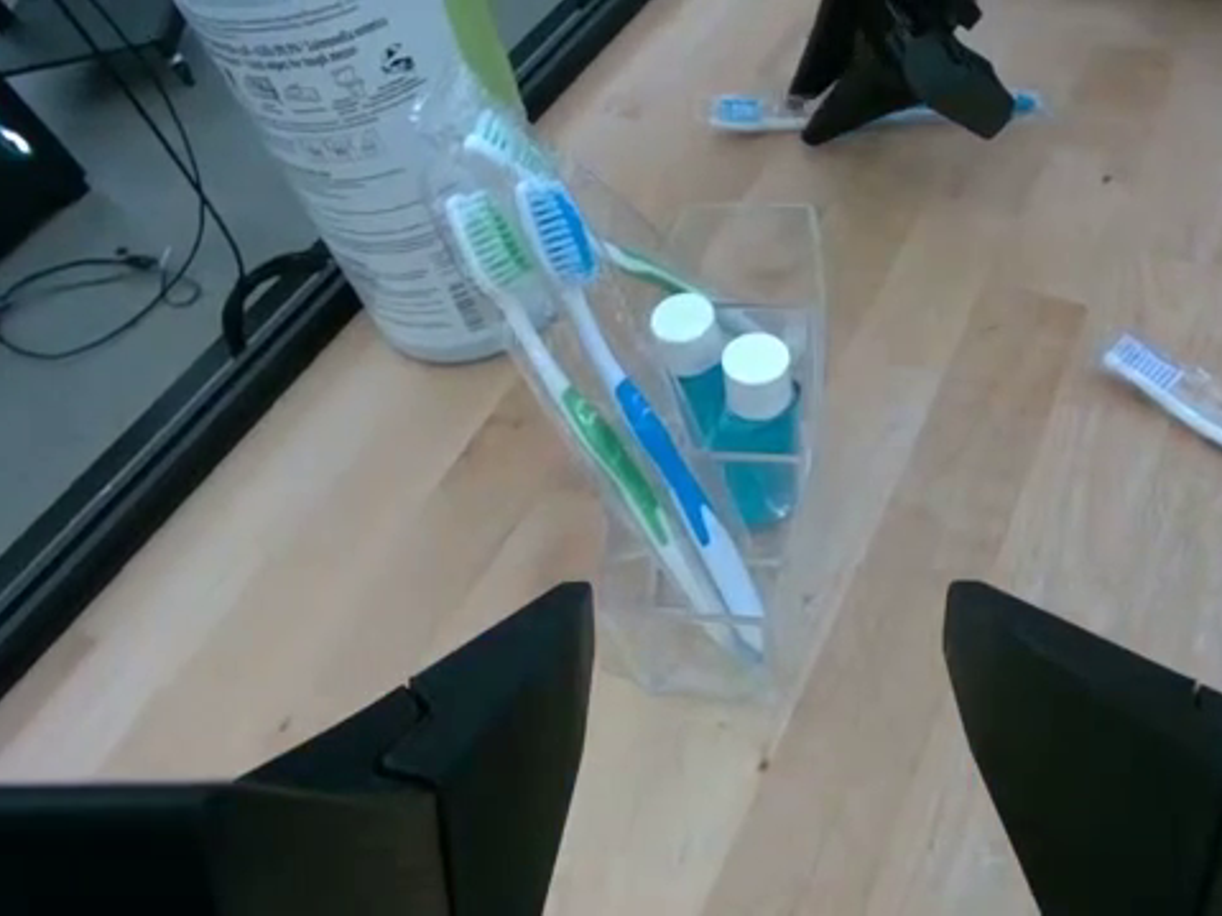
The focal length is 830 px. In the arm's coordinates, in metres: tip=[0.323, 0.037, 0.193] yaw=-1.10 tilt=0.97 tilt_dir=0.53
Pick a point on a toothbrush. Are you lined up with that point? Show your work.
Toothbrush: pixel (1177, 389)
Where the gripper would land, going straight down: (773, 875)
Offset right in the picture ~ 0.181 m
Offset up in the picture ~ 0.181 m
Picture right, in the arm's axes = (cos(yaw), sin(yaw)) = (cos(-1.10), sin(-1.10)) = (0.454, -0.891)
Picture up, in the arm's axes = (-sin(yaw), cos(yaw)) = (0.891, 0.454)
Move = offset right * picture right + offset up * picture up = 0.181 * (0.454, -0.891) + 0.181 * (0.891, 0.454) = (0.243, -0.079) m
Goal = tip + move = (0.323, 0.037) + (0.243, -0.079) = (0.566, -0.042) m
Length of the move = sqrt(0.243**2 + (-0.079)**2) = 0.256 m
Lined up (within 0.02 m)? 0.256 >= 0.02, so no
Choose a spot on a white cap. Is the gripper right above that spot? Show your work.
White cap: pixel (758, 358)
Where the gripper would land, going straight down: (773, 875)
Offset right in the picture ~ 0.003 m
Offset up in the picture ~ 0.136 m
Picture right, in the arm's axes = (cos(yaw), sin(yaw)) = (cos(-1.10), sin(-1.10)) = (0.454, -0.891)
Picture up, in the arm's axes = (-sin(yaw), cos(yaw)) = (0.891, 0.454)
Move = offset right * picture right + offset up * picture up = 0.003 * (0.454, -0.891) + 0.136 * (0.891, 0.454) = (0.123, 0.059) m
Goal = tip + move = (0.323, 0.037) + (0.123, 0.059) = (0.446, 0.096) m
Length of the move = sqrt(0.123**2 + 0.059**2) = 0.136 m
Lined up (within 0.02 m)? 0.136 >= 0.02, so no
